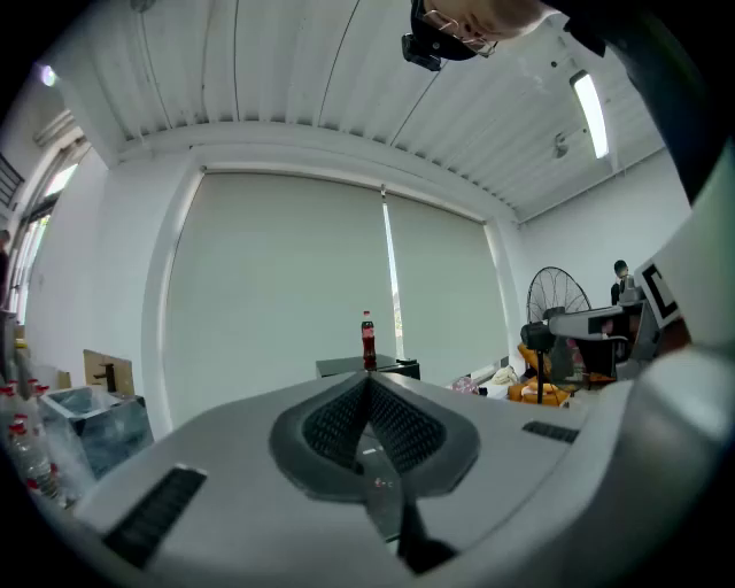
camera to the surface at 363,185 distance pls
[m] That's 1.47 m.
Estimate how far from the lens the surface at 360,224 is. [m] The depth is 1.39 m.
How far are the surface at 360,224 and the surface at 363,185 from each other? [m] approx 0.44 m
Distance, the surface at 428,310 to the bottle @ 368,342? [m] About 0.90 m apart.
For the bottle @ 368,342 and the surface at 302,171, which is farther from the camera? The surface at 302,171 is further.
